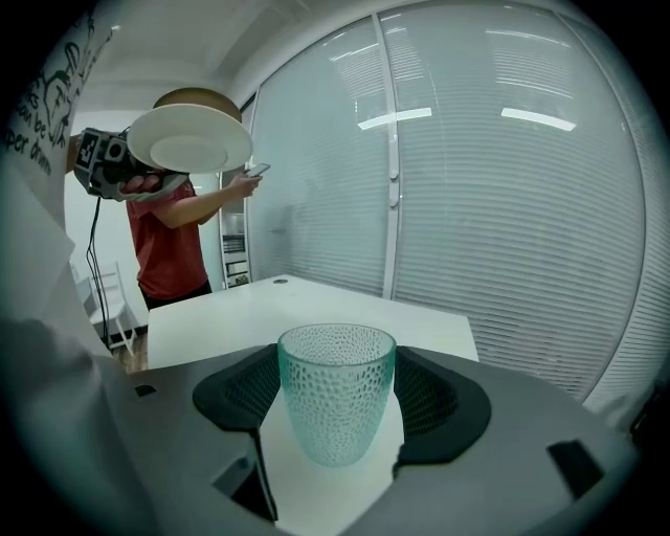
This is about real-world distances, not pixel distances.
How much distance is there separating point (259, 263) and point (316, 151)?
85.0 cm

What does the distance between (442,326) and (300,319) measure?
35.5cm

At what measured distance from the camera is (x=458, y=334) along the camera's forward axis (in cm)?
29.3

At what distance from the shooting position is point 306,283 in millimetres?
662

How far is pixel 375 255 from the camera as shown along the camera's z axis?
0.606 meters

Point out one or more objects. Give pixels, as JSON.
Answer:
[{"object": "green dimpled glass", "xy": [336, 403]}]

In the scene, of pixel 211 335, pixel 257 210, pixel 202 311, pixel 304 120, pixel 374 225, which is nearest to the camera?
pixel 211 335

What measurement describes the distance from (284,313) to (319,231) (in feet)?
1.474

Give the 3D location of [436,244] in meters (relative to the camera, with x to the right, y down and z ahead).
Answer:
(0.330, -0.073, 0.466)

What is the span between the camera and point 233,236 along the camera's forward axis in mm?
2131

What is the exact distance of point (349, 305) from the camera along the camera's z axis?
1.535ft

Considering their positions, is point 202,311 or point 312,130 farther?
point 312,130

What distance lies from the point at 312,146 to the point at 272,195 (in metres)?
0.394

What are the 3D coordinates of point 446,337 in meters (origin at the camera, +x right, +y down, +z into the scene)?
(0.245, 0.157, 0.289)

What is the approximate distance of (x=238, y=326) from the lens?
1.110 feet

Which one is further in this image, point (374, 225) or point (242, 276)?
point (242, 276)

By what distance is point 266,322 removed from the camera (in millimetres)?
361

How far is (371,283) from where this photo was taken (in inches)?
25.02
